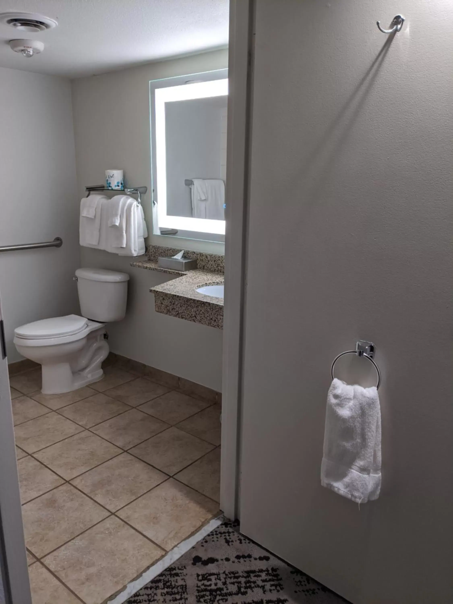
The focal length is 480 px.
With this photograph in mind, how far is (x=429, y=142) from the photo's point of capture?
1.22 meters

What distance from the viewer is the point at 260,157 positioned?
5.20ft

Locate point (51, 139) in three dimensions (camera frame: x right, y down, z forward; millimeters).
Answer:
(-1205, -1123, 3289)

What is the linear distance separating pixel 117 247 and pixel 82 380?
943mm

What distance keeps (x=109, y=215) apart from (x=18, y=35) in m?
1.07

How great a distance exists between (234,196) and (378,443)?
947mm

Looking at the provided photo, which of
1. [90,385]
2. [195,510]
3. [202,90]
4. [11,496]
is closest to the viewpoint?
[11,496]

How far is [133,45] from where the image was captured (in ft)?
7.80

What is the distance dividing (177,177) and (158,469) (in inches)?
65.1

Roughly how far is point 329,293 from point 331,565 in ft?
3.11

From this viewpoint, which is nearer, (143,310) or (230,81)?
(230,81)

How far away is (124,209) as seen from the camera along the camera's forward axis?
9.64ft

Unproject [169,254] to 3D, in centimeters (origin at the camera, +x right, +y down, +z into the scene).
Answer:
(-36, -30, 299)

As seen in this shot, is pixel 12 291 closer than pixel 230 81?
No

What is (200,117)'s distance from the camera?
2.68 meters

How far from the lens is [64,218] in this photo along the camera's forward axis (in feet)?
11.4

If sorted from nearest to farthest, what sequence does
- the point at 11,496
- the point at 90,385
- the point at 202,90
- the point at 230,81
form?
the point at 11,496 < the point at 230,81 < the point at 202,90 < the point at 90,385

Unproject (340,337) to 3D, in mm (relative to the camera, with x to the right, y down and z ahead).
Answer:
(357, 113, 1495)

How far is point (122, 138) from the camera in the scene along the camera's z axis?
3.05 meters

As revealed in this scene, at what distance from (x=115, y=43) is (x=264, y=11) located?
1150 millimetres

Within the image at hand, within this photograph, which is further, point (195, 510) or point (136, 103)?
point (136, 103)

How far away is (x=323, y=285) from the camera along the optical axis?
1503mm

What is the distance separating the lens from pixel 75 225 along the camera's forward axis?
3531mm
